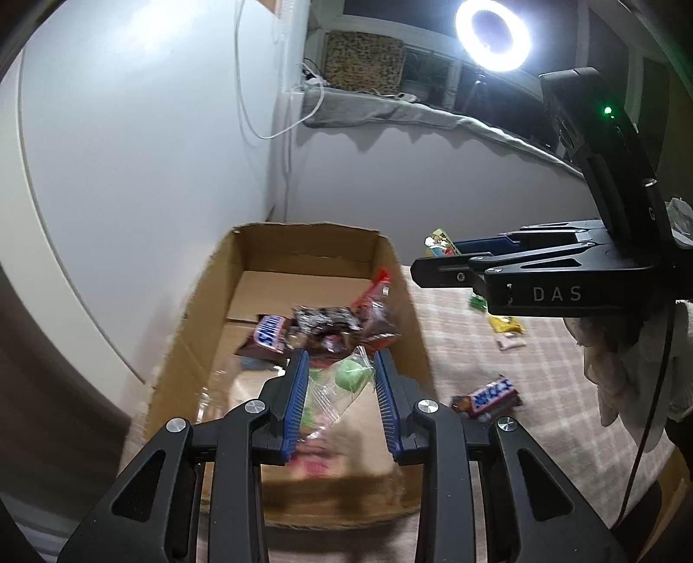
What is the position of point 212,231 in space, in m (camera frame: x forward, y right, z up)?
(0.342, -0.182, 0.082)

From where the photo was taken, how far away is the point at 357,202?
71.2cm

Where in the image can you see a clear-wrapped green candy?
[353,376]

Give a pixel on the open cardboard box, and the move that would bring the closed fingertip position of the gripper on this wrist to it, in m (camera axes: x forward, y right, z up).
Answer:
(406, 303), offset (0.078, 0.052, 0.023)

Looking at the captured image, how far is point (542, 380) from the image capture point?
224mm

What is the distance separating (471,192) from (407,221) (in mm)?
213

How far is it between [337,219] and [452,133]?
1.338 feet

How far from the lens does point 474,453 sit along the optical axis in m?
0.06

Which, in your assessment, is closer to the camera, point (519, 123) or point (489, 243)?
point (489, 243)

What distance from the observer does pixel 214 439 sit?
0.06 metres

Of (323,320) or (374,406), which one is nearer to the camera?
(374,406)

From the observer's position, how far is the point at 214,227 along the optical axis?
344mm

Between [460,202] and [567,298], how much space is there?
72.4 cm

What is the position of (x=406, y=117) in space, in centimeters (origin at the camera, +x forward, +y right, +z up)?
(54.6, 15.8, 42.0)

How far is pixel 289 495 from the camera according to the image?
0.414 feet

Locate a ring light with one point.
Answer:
[493,34]

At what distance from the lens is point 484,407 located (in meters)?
0.18

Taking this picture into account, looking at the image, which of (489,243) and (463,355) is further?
(463,355)

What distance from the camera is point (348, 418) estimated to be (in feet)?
0.50

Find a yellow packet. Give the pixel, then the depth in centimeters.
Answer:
(504,325), 27.4 centimeters

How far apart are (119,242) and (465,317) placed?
0.35 m
